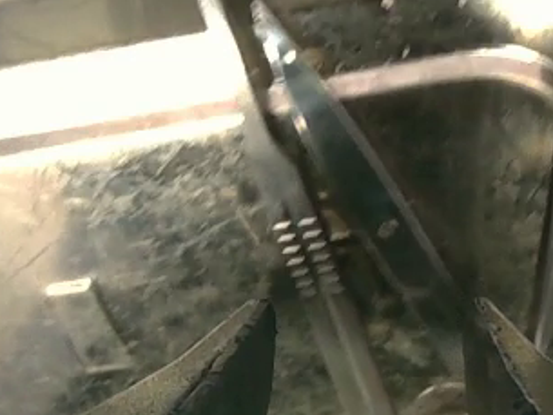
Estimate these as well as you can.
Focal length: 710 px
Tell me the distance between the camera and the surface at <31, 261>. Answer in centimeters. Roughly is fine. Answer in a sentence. I'd say 16 centimeters.
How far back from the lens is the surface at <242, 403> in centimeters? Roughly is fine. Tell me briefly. 12 centimeters, roughly.
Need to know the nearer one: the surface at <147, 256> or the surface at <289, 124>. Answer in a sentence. The nearer one is the surface at <289, 124>.
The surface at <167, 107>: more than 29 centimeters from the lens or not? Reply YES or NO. NO
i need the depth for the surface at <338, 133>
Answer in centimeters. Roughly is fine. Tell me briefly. About 13 centimeters.
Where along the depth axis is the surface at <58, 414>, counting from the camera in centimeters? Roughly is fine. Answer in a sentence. It's about 19 centimeters away.
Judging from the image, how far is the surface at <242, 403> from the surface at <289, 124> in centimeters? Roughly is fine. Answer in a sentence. That's roughly 5 centimeters.
